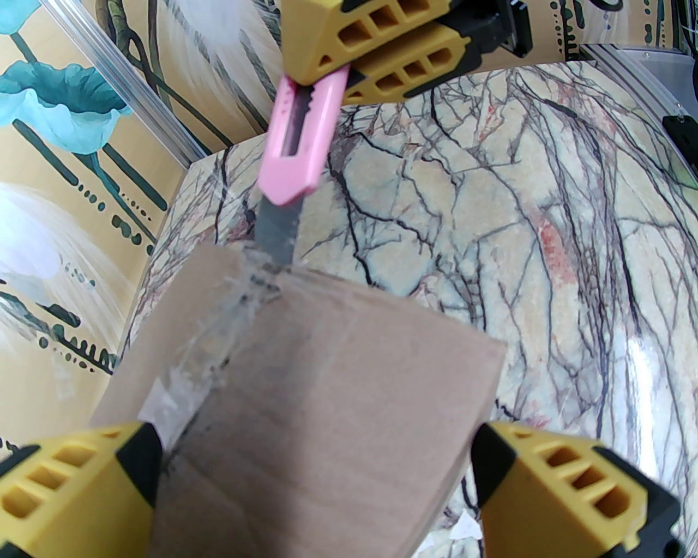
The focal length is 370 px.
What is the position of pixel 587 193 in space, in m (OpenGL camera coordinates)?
(0.245, 0.067, -0.252)

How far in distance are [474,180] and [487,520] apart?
1.006 ft

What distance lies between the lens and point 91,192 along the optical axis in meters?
0.442

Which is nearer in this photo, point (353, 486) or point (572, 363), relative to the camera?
point (353, 486)

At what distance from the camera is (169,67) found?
19.50 inches

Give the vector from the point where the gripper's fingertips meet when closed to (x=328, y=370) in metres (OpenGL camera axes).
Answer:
(0.008, 0.019, -0.002)

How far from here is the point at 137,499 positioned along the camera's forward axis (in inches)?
2.83

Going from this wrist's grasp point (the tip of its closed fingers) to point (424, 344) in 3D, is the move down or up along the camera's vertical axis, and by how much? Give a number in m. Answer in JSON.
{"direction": "up", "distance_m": 0.026}

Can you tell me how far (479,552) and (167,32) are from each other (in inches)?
27.82

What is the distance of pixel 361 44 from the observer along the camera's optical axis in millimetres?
105

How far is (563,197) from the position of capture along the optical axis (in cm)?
26.3

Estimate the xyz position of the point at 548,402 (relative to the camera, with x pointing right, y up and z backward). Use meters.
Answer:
(0.155, -0.090, -0.192)

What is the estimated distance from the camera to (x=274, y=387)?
9.5 centimetres

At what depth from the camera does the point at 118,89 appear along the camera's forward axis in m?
0.489

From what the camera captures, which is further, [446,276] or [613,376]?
[446,276]

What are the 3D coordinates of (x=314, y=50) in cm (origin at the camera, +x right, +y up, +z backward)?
(-0.1, 7.1, -10.4)

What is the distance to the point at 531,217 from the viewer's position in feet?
0.885

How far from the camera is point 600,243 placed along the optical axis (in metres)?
0.226

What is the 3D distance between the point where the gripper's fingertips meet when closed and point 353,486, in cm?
2.3

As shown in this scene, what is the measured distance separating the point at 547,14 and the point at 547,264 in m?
0.415

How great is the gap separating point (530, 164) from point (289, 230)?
11.48 inches

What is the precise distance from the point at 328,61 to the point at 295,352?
96 mm

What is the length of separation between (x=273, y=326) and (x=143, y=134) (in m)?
0.586

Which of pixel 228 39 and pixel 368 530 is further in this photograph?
pixel 228 39

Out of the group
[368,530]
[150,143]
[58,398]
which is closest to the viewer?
[368,530]

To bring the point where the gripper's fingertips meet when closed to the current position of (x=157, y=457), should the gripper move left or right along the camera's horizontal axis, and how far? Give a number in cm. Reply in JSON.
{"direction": "left", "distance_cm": 4.3}

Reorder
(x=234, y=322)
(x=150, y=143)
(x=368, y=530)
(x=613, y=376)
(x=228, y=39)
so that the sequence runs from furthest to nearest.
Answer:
(x=150, y=143), (x=228, y=39), (x=613, y=376), (x=234, y=322), (x=368, y=530)
